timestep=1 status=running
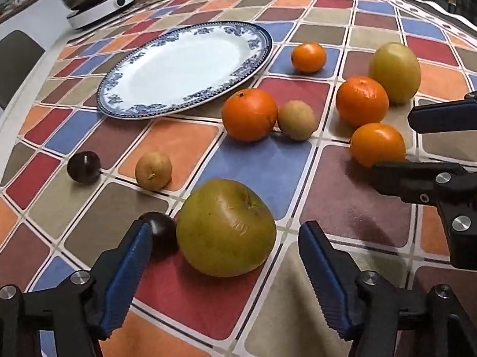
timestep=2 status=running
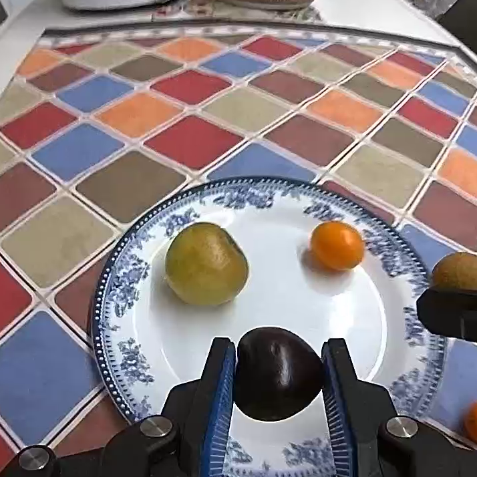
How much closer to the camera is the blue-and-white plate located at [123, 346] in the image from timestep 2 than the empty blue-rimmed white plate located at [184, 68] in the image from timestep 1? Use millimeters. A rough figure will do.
96mm
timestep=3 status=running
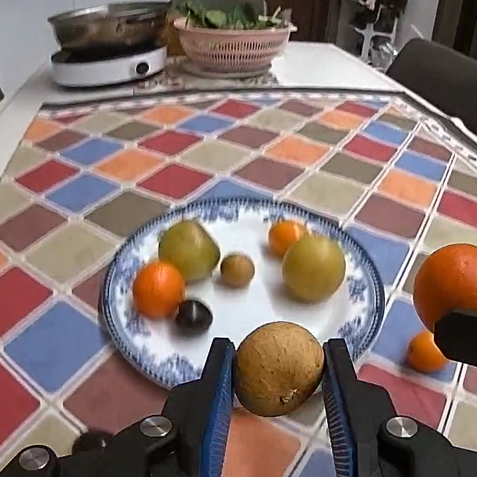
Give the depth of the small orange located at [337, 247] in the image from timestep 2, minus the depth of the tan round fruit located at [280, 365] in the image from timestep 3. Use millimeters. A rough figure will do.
160mm
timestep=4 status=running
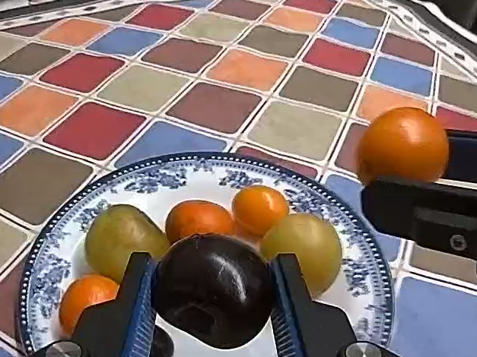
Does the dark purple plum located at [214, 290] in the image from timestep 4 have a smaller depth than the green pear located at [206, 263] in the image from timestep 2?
Yep
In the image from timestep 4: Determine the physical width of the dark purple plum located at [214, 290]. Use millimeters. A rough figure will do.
29mm
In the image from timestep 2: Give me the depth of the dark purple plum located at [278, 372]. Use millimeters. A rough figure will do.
104mm
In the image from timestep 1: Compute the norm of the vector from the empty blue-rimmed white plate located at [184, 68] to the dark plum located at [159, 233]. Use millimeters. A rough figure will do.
221mm
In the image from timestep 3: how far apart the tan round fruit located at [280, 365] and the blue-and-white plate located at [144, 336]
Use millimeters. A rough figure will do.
191mm
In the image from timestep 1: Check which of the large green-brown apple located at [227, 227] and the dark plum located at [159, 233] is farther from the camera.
The dark plum
